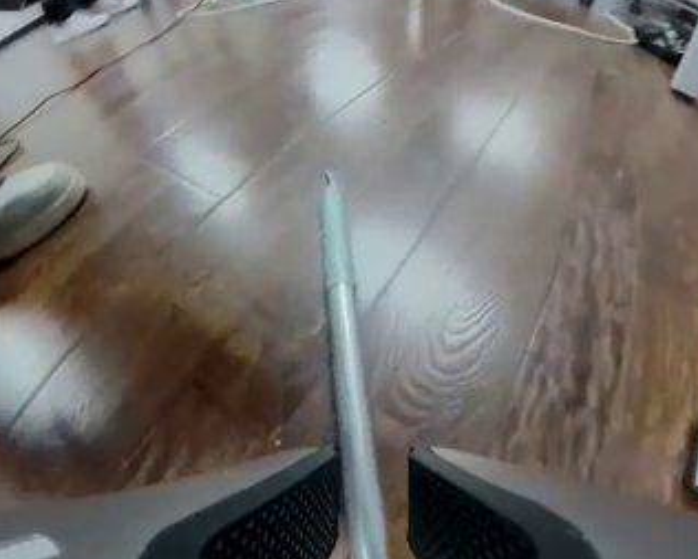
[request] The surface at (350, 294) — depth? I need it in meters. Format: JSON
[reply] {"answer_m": 0.218}
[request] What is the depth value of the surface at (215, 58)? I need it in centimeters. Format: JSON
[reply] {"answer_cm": 49.9}
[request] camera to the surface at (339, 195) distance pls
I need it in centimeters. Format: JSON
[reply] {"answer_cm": 27.4}
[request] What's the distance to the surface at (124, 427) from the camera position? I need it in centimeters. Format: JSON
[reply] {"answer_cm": 17.5}
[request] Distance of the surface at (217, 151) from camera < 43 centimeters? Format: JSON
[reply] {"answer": true}
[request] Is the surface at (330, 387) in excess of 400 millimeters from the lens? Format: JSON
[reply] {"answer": false}
